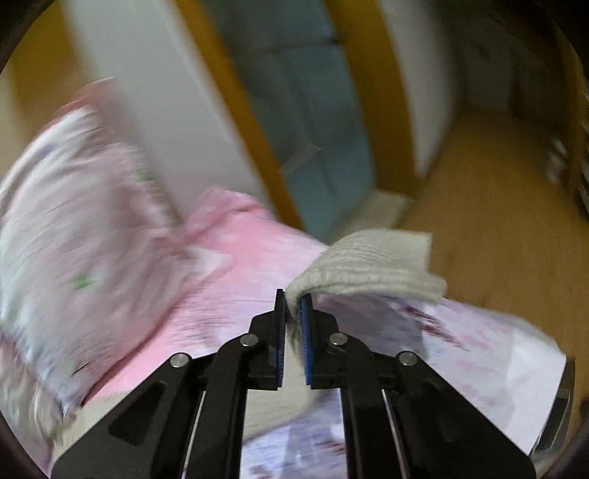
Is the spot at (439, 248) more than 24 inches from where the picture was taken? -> yep
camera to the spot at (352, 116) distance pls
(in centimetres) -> Somewhere near 100.6 centimetres.
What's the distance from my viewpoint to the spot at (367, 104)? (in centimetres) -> I'd estimate 101.7 centimetres.
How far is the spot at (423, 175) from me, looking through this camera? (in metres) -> I'd say 1.219 metres.
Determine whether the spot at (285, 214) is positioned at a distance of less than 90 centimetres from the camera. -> yep
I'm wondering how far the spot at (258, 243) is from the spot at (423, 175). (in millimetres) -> Close to 1319 millimetres.
